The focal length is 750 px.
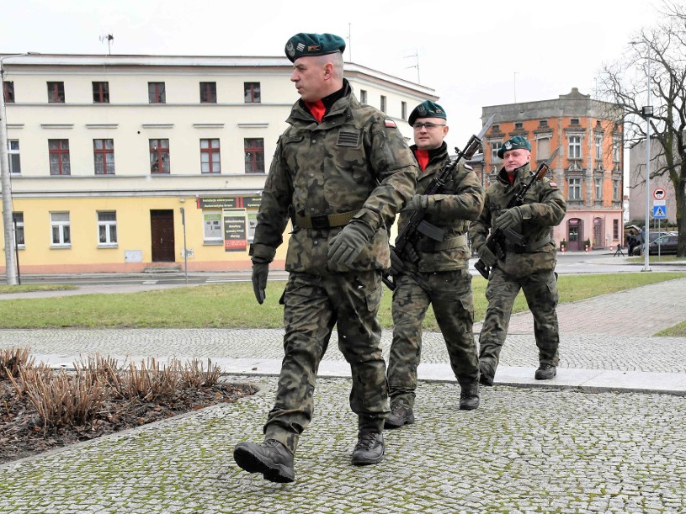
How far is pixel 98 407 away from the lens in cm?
524

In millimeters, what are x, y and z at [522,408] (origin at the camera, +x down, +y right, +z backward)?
(1113, 1317, -5536)

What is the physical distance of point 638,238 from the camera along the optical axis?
48.6 metres

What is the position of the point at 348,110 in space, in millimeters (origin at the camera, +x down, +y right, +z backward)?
(-804, 32, -4137)

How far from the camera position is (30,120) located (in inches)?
1465

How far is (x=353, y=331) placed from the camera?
13.6 feet

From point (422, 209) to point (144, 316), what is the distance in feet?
32.0

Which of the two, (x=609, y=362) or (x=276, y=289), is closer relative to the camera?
(x=609, y=362)

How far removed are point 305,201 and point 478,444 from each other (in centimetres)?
179

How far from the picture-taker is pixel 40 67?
37.1m

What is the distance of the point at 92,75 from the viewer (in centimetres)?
3737

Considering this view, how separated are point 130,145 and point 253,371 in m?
32.4

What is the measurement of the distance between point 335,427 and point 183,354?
174 inches

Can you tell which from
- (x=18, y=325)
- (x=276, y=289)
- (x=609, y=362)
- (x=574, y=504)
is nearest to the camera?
(x=574, y=504)

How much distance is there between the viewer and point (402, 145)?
410 centimetres

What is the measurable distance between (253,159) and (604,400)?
112ft

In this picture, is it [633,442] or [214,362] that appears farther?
[214,362]

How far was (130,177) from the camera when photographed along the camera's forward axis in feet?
124

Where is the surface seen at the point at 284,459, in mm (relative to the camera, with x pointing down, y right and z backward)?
(994, -285, -3693)

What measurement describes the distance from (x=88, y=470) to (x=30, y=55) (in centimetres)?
3741

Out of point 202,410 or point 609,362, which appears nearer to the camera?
point 202,410

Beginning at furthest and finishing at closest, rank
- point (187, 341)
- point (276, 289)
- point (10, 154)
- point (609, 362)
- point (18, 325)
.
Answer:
1. point (10, 154)
2. point (276, 289)
3. point (18, 325)
4. point (187, 341)
5. point (609, 362)

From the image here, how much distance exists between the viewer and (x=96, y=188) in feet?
123
